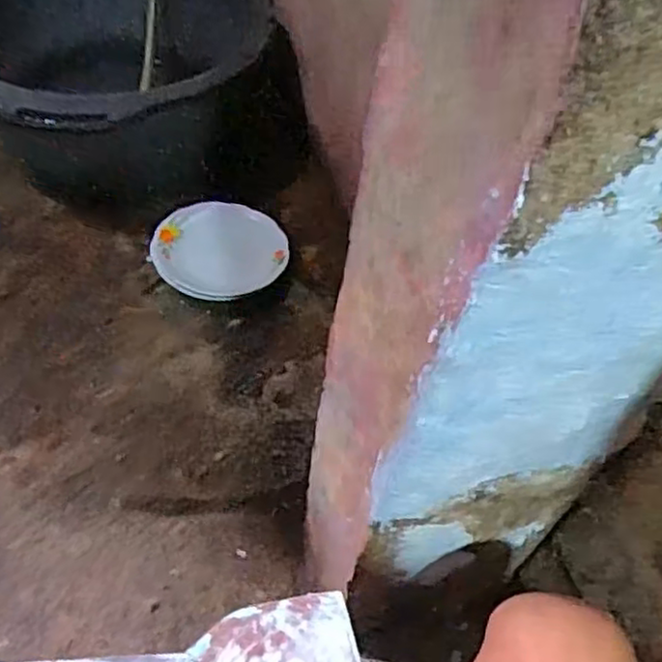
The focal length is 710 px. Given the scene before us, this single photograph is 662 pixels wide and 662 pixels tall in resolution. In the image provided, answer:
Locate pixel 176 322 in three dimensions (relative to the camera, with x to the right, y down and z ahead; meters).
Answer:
(-0.238, -0.013, 1.086)

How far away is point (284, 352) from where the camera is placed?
1.026 metres

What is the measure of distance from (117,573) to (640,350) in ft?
2.071

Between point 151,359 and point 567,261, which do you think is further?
point 151,359

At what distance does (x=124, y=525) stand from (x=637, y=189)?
72.3cm

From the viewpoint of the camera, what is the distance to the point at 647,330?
371mm

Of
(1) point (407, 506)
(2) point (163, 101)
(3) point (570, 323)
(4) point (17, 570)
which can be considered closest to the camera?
(3) point (570, 323)

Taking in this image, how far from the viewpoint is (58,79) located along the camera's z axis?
104.1cm

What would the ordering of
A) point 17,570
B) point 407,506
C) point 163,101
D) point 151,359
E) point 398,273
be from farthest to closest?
point 163,101 → point 151,359 → point 17,570 → point 407,506 → point 398,273

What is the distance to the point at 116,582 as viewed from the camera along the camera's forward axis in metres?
0.778

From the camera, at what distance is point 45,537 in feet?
2.650

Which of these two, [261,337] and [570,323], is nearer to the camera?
[570,323]

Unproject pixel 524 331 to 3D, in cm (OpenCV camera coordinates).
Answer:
(9.3, 0.0, 34.7)

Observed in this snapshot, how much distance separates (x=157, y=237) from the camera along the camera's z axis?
3.690ft

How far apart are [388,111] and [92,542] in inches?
25.74

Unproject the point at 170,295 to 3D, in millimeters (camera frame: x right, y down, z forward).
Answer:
(-251, -55, 1106)

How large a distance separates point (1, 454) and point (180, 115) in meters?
0.602

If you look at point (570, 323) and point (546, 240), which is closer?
point (546, 240)

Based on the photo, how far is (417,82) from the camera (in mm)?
327

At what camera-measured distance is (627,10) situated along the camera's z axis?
217mm

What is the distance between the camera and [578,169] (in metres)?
0.263

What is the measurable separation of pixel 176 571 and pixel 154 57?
81.4 cm

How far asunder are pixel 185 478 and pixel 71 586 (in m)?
0.185
